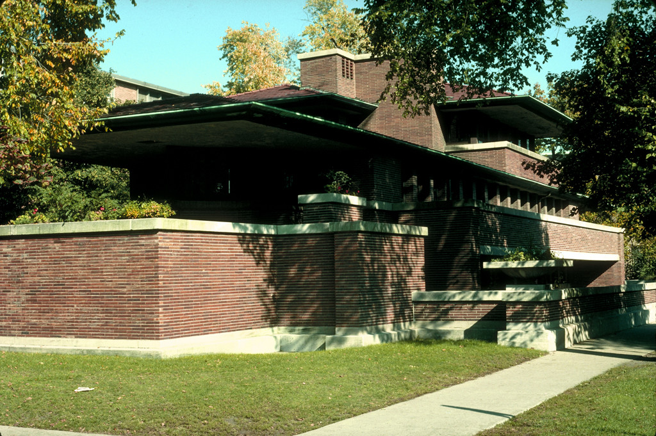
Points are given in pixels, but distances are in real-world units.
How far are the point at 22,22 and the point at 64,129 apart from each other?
303cm

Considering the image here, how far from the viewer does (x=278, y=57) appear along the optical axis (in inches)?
2459

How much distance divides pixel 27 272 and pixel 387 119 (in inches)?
740

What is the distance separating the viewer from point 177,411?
10.0 meters

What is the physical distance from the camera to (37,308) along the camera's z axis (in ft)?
54.2

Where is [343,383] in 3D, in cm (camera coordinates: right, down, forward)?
(26, 286, 1232)

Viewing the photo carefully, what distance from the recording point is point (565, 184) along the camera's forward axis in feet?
72.9

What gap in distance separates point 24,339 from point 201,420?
8.70m

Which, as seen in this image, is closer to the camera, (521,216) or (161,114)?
(161,114)

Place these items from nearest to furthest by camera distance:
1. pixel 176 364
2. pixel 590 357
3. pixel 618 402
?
pixel 618 402, pixel 176 364, pixel 590 357

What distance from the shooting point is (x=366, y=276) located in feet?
59.3

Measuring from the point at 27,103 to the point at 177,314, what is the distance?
7.99 meters

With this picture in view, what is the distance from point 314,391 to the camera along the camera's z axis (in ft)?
37.9

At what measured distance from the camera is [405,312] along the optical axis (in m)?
19.6

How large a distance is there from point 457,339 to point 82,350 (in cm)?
947

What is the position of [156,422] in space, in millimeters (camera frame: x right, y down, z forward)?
(-2296, 2747, 9570)

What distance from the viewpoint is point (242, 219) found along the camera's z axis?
22.0 m

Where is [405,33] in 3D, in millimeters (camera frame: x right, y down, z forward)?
(2329, -5566, 21547)

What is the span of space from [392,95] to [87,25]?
10.7 meters

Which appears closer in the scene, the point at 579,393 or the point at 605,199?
the point at 579,393

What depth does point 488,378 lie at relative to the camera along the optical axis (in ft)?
45.3

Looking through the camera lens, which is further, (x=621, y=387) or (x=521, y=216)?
(x=521, y=216)

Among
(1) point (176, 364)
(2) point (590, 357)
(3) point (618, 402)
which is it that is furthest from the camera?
(2) point (590, 357)
